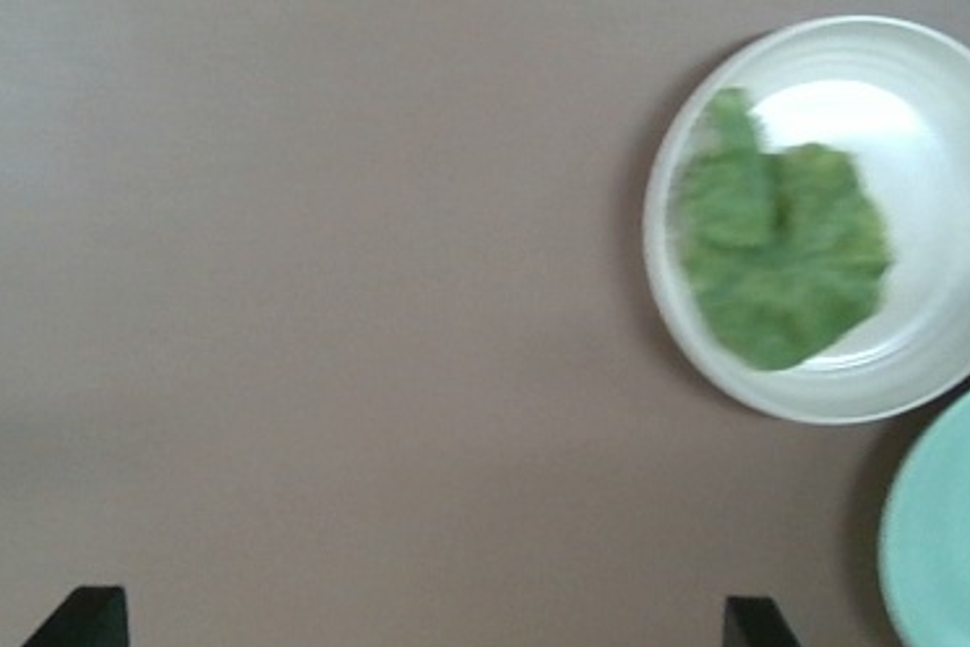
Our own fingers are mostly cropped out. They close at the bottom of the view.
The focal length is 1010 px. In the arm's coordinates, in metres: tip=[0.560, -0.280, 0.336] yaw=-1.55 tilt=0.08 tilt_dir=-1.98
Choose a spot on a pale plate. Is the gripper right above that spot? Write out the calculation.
Pale plate: at (937, 134)
Spot straight below the gripper: (418, 305)
Error right in the image ≈ 0.258 m
Error up in the image ≈ 0.078 m
Image right, in the arm's axes = (cos(yaw), sin(yaw)) = (cos(-1.55), sin(-1.55)) = (0.021, -1.000)
Image up, in the arm's axes = (-sin(yaw), cos(yaw)) = (1.000, 0.021)
Move = error right * image right + error up * image up = 0.258 * (0.021, -1.000) + 0.078 * (1.000, 0.021) = (0.083, -0.256) m
New position = tip + move = (0.560, -0.280) + (0.083, -0.256) = (0.643, -0.536) m
Length of the move = sqrt(0.083^2 + (-0.256)^2) = 0.269 m
Lined up (within 0.02 m)? 0.269 >= 0.02, so no
